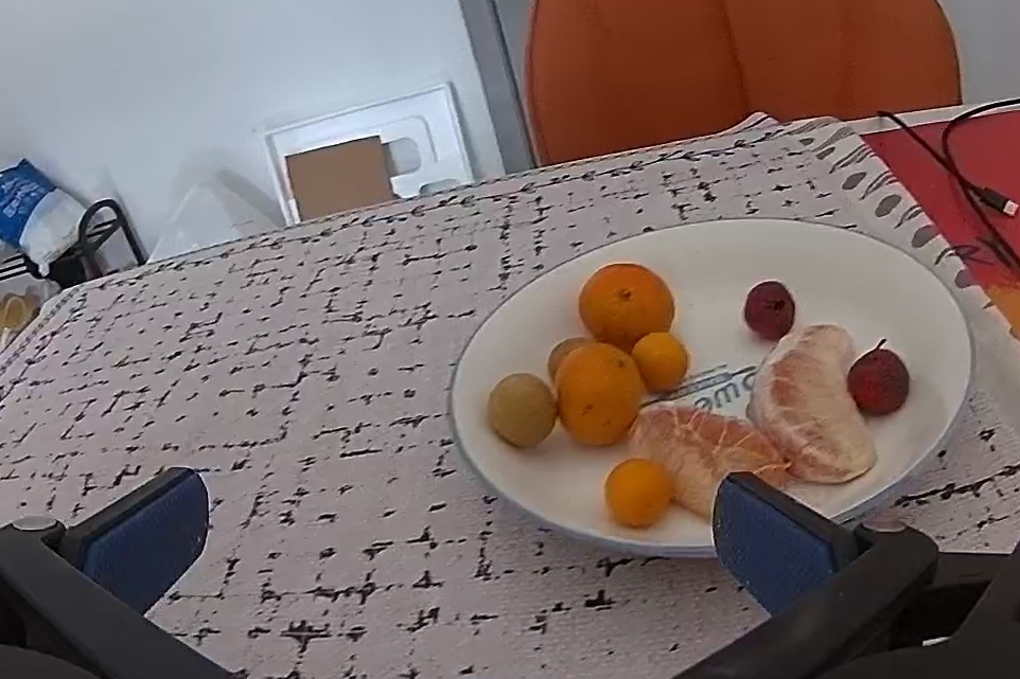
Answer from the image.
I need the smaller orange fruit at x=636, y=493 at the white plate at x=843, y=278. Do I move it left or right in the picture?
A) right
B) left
A) right
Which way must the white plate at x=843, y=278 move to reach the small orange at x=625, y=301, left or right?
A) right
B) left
B) left
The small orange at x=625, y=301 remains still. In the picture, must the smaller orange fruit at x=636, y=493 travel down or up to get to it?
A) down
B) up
B) up
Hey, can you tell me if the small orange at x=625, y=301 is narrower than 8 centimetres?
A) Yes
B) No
A) Yes
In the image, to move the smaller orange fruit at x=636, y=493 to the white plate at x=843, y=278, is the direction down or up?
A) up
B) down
A) up
